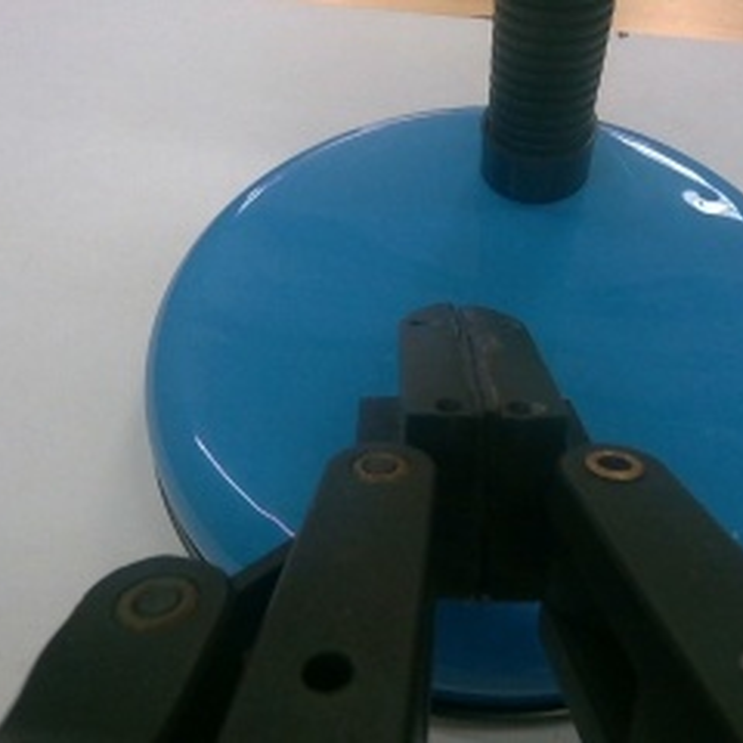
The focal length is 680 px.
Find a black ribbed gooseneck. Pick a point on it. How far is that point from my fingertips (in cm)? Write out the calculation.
Where the fingertips would meet: at (460, 410), depth ~ 11.2 cm
Black ribbed gooseneck: at (552, 32), depth ~ 12.5 cm
Forward = object depth - fingertip depth = 12.5 - 11.2 = 1.3 cm
Right of the fingertips ~ 1.8 cm
Down from the fingertips ~ -7.0 cm
Distance = sqrt(forward**2 + right**2 + down**2) = sqrt(1.3**2 + 1.8**2 + (-7.0)**2) = 7.3 cm
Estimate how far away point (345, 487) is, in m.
0.070
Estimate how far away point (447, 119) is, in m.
0.167
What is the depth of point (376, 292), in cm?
13.5
